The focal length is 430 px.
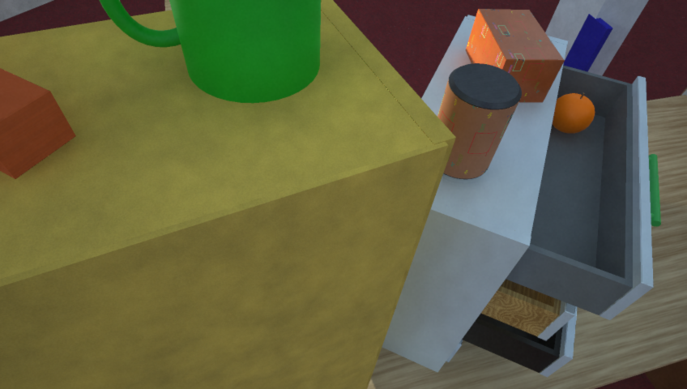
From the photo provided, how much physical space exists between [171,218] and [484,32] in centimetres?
53.6

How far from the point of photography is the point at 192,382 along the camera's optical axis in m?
0.34

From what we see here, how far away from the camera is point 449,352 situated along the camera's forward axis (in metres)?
0.69

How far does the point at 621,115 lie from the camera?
2.165 feet

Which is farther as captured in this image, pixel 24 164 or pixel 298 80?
pixel 298 80

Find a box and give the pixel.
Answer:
(516, 49)

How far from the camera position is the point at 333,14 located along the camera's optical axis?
0.34 meters

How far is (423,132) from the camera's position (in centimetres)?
25.9

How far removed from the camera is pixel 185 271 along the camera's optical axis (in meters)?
0.23

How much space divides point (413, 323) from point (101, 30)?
557mm

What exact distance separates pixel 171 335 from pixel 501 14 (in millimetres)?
589

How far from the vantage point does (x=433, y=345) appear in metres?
0.69

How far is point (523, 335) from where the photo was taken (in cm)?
68.9

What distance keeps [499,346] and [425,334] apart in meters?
0.11

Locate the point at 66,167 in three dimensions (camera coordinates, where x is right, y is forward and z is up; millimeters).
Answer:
(-146, 225, 14)

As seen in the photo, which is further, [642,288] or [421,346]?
[421,346]

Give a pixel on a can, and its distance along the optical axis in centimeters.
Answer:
(477, 116), 41.9 centimeters

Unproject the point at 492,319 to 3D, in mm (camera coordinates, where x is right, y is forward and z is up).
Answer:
(245, 704, -206)

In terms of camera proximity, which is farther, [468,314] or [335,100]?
[468,314]
